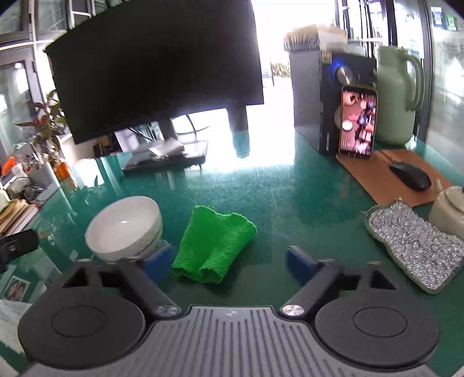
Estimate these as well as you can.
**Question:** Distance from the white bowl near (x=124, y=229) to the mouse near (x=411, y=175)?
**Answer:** 48.9 centimeters

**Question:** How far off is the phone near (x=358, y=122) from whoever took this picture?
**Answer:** 36.6 centimeters

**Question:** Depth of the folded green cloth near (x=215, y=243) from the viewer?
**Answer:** 26.1 centimeters

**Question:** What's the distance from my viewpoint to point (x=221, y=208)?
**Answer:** 34.3 centimeters

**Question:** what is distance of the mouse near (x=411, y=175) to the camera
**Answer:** 29.7 centimeters

